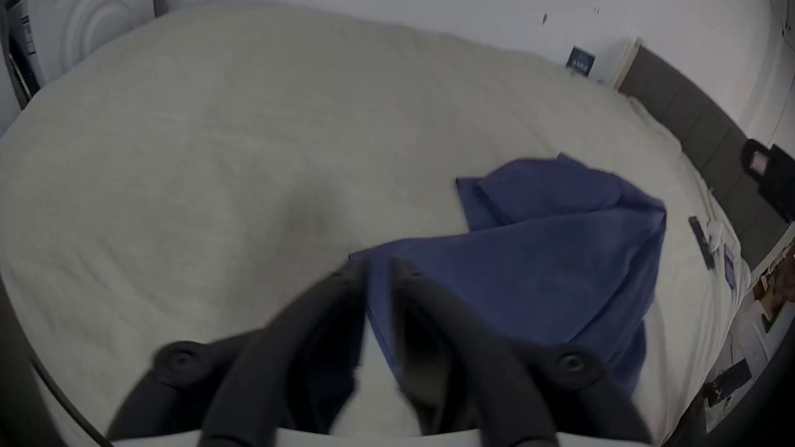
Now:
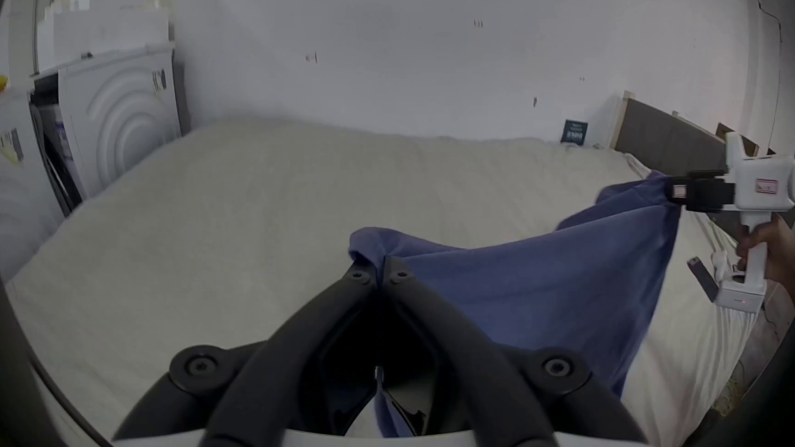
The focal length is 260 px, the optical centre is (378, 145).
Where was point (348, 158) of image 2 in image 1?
[333, 32]
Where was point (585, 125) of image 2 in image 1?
[592, 58]
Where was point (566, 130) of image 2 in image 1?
[573, 57]
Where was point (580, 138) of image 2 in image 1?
[586, 69]
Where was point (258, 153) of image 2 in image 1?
[232, 24]
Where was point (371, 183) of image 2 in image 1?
[356, 53]
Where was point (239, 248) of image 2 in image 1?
[184, 104]
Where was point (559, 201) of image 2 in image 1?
[566, 112]
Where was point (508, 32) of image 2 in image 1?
out of view
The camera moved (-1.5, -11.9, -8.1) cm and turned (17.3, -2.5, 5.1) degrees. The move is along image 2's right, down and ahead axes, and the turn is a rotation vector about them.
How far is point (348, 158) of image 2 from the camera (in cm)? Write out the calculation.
In image 1: (333, 32)
Lens distortion: too large to triangulate
Depth ~ 75.4 cm
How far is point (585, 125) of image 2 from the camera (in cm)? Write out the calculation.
In image 1: (592, 58)
Lens distortion: too large to triangulate
Depth ~ 110.2 cm
